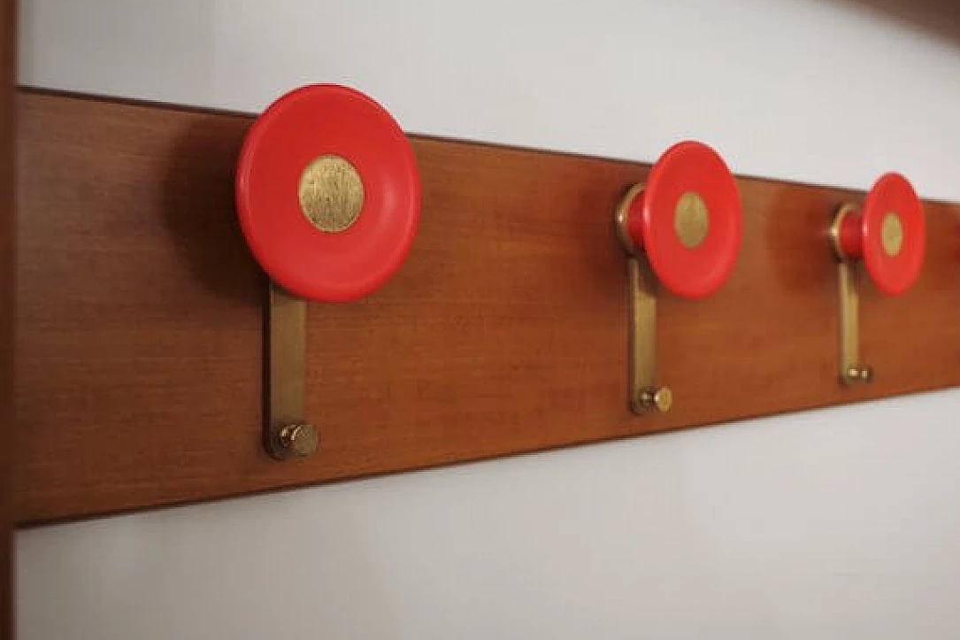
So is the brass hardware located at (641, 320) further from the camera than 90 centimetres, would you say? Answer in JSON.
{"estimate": false}
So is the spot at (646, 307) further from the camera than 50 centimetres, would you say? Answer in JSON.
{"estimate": true}
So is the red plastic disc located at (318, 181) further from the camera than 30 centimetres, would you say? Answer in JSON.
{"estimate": true}
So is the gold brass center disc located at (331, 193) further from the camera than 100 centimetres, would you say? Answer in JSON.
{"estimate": false}
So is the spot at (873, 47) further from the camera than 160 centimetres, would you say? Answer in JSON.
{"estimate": false}
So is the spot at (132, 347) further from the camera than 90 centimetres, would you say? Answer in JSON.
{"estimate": false}
